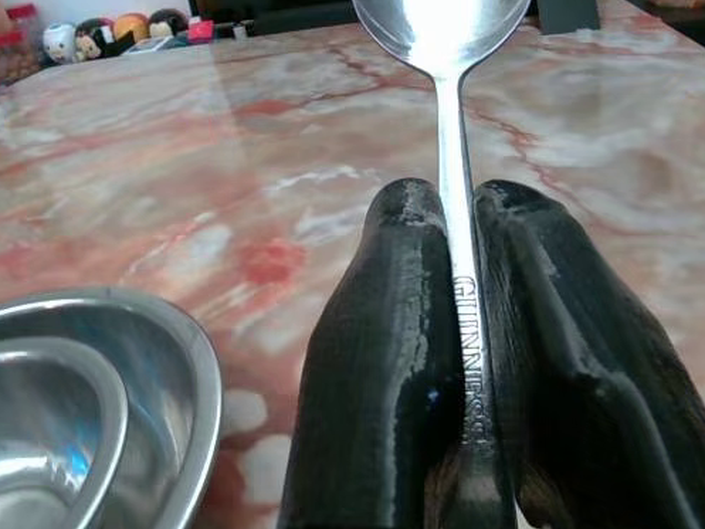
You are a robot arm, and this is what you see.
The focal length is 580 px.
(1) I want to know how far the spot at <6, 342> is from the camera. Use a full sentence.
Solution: The spot at <6, 342> appears at a camera distance of 20.2cm.
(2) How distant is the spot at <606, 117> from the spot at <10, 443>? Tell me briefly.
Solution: Straight-line distance, the spot at <10, 443> to the spot at <606, 117>: 37.6cm.
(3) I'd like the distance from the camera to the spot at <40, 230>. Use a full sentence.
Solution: From the lens, the spot at <40, 230> is about 37.7cm away.
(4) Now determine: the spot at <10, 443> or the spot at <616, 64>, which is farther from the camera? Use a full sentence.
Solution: In terms of distance to the camera, between the spot at <10, 443> and the spot at <616, 64> the larger belongs to the spot at <616, 64>.
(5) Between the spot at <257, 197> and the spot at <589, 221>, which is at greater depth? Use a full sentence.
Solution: From the camera's viewpoint, the farther of the spot at <257, 197> and the spot at <589, 221> is the spot at <257, 197>.
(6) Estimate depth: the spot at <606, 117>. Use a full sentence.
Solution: The camera's distance to the spot at <606, 117> comes out to 38.3cm.
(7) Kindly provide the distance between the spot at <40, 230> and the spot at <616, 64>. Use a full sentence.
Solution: The spot at <40, 230> and the spot at <616, 64> sit about 45.4cm from each other.
